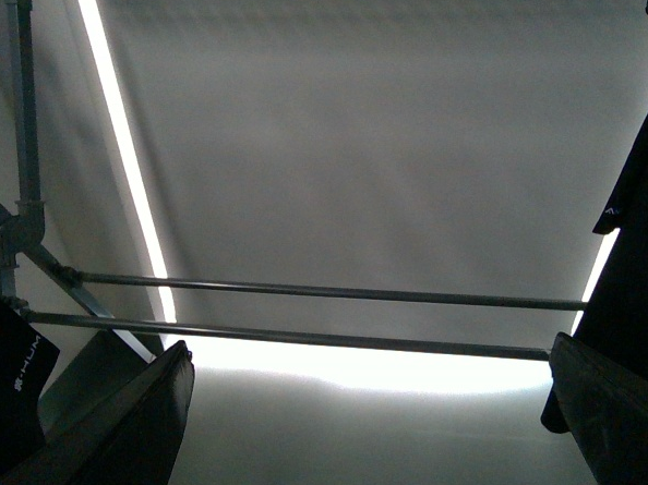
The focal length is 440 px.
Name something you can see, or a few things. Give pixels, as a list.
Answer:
- pale wall (358, 126)

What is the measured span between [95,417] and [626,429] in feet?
0.30

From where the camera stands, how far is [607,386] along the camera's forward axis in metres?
0.08

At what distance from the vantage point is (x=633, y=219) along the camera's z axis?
0.67m

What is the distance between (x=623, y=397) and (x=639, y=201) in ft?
2.39

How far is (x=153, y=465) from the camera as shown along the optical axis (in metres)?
0.08

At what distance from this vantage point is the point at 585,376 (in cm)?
8.4

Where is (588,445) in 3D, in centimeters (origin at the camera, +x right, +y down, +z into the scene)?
(5.2, 4.0, 8.3)

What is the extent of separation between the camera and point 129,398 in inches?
3.04

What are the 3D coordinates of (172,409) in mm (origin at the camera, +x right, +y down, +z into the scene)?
(-30, 34, 86)

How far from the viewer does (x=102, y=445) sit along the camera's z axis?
2.61 inches

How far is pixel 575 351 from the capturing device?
8.9 centimetres

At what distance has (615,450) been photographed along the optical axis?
7.7cm
